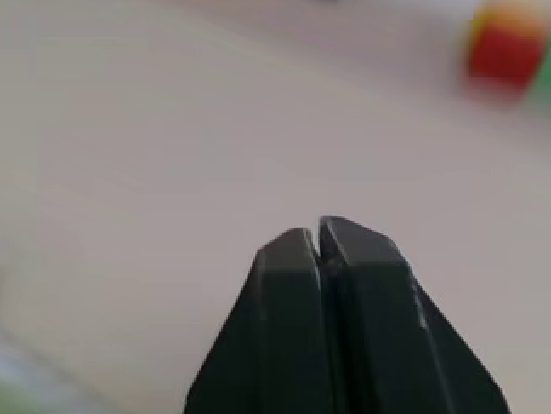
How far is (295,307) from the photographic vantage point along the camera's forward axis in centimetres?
7.2

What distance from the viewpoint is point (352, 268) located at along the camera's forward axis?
0.076 meters

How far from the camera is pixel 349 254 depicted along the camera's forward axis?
0.262ft

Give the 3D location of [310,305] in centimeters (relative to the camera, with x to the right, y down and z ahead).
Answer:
(0.4, 1.1, 7.2)

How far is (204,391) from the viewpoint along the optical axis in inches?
2.63

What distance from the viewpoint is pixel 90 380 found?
7.36 inches

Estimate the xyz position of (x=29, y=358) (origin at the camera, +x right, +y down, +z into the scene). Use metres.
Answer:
(-0.071, 0.044, 0.189)

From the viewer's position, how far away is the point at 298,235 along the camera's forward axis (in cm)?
9.7

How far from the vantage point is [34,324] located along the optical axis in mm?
200

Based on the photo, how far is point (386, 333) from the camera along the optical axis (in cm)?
6.7

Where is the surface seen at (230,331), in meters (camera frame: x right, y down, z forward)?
(-0.005, 0.014, 0.075)

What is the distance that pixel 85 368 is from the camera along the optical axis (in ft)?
0.624
